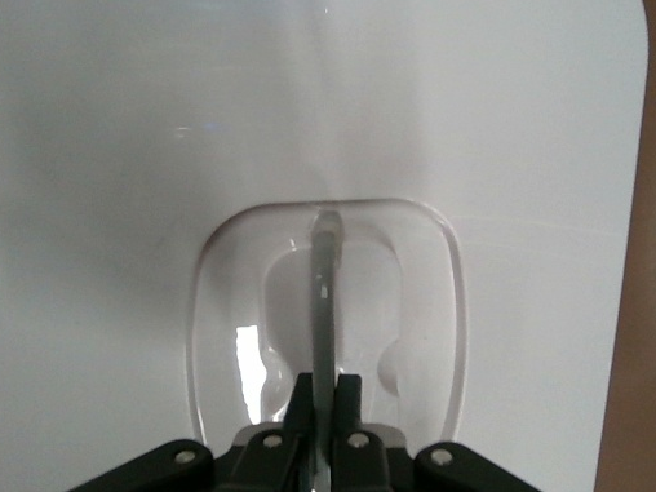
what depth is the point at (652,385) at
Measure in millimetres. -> 502 mm
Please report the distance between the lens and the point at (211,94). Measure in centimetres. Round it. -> 15 cm
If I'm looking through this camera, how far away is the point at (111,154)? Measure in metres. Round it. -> 0.15 m
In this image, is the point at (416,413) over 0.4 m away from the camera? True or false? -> false
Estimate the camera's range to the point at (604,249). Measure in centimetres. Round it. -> 18 cm
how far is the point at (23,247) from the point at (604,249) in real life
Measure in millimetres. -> 195 mm
